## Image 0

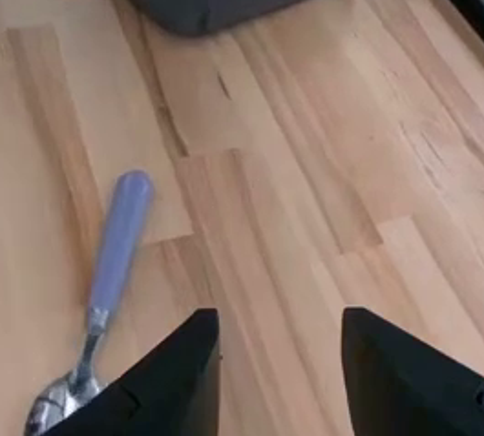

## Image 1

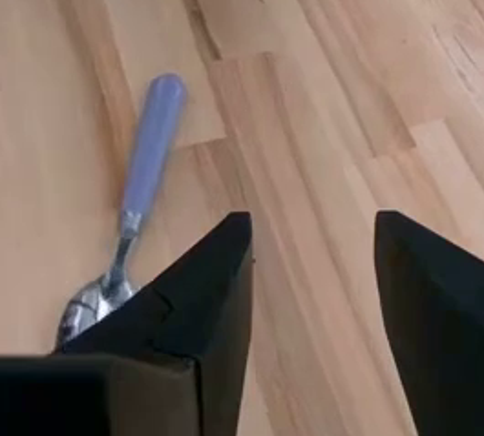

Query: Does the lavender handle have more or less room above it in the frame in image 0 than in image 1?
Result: More.
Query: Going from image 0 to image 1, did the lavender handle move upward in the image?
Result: Yes.
